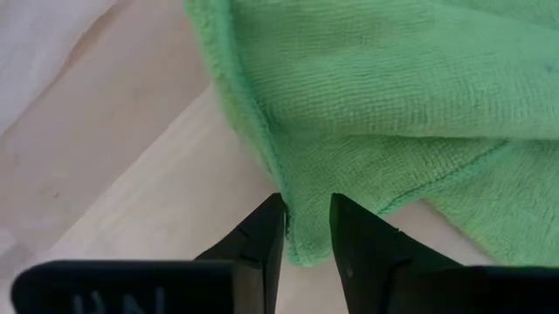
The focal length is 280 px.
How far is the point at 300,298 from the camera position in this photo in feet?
0.422

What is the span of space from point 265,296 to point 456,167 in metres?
0.094

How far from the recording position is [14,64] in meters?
0.119

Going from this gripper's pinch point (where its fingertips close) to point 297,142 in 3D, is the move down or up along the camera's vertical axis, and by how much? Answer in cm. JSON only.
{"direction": "up", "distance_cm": 2.6}

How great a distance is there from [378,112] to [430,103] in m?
0.017

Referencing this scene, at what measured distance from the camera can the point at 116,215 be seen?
0.125m

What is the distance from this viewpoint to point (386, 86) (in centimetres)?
9.6

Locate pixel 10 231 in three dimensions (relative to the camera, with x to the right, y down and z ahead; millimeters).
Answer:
(-122, 32, 126)

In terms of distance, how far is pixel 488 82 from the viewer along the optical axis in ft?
0.316

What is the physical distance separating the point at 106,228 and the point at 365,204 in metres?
0.115

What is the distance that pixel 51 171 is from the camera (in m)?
0.123

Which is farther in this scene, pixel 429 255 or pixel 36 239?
pixel 36 239

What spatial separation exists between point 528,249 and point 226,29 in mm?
153

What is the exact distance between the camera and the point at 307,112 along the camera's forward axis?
10.0cm

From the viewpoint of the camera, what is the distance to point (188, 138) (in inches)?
4.79

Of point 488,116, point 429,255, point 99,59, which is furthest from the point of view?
point 99,59

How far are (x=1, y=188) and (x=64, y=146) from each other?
0.035 meters

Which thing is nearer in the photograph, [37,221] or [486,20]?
[486,20]

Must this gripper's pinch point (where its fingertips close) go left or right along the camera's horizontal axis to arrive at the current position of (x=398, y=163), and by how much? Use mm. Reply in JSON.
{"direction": "right", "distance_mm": 38}

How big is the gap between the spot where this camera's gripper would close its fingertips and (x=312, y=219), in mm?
13

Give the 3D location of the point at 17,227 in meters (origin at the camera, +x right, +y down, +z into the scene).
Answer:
(-0.119, 0.030, 0.126)

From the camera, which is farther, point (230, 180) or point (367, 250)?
point (230, 180)

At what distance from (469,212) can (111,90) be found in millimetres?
161

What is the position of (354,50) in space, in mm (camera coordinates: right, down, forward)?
(27, -41, 105)

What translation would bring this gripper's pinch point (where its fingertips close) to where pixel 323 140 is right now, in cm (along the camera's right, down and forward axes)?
(0.7, -2.7, 0.6)

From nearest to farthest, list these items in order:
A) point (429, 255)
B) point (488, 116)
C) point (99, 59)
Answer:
point (429, 255) → point (488, 116) → point (99, 59)

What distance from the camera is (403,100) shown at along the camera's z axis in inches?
3.75
